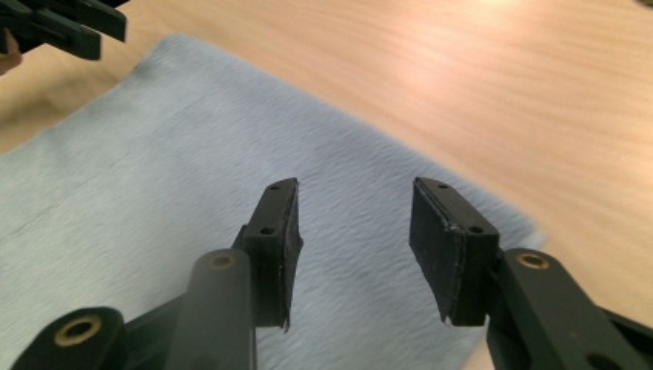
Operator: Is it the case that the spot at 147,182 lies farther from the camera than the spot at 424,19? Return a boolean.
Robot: false
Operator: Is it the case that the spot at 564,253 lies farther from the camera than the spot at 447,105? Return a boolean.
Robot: false
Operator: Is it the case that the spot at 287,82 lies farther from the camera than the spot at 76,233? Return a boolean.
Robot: true
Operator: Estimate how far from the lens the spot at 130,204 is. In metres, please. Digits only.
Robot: 0.235
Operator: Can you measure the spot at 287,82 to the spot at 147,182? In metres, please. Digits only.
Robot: 0.136
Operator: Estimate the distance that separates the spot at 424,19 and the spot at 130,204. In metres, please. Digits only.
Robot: 0.288
